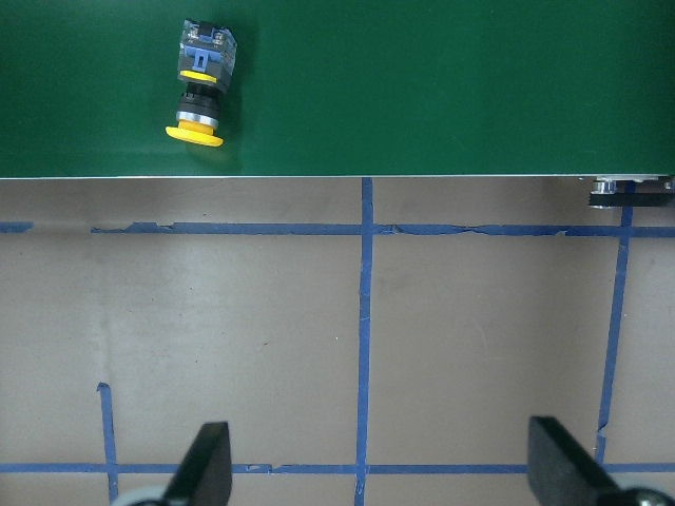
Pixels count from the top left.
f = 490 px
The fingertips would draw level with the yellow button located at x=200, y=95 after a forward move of 8 in.
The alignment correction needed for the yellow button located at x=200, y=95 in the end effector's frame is 4 in left and 6 in up.
